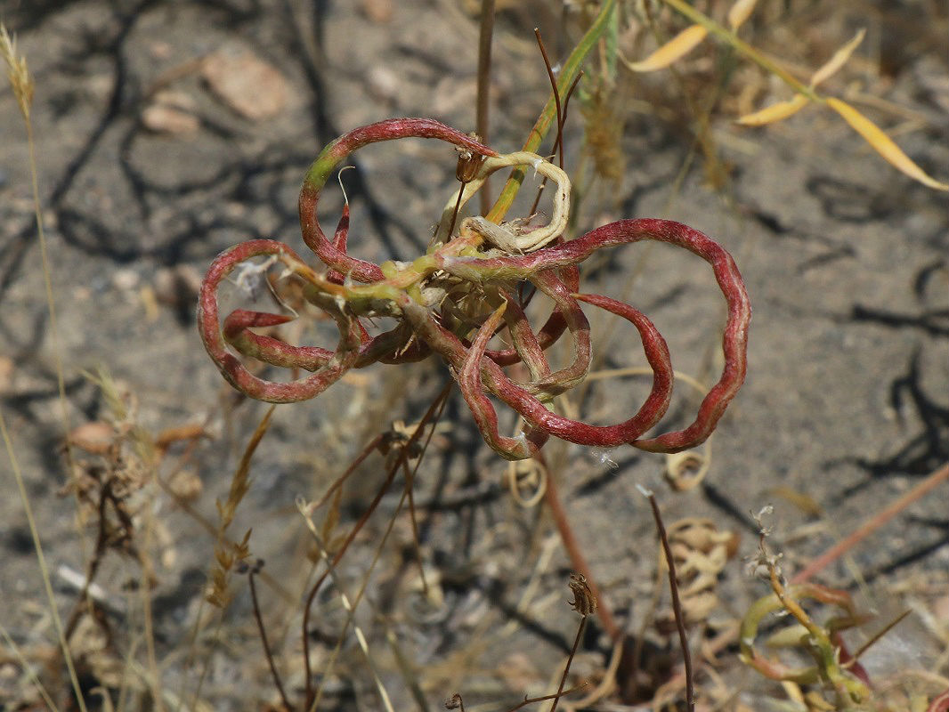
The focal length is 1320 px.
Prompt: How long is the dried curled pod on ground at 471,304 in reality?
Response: 2.2 inches

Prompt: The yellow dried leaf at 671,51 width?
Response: 0.1 inches

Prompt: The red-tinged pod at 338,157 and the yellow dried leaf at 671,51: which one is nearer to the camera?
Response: the red-tinged pod

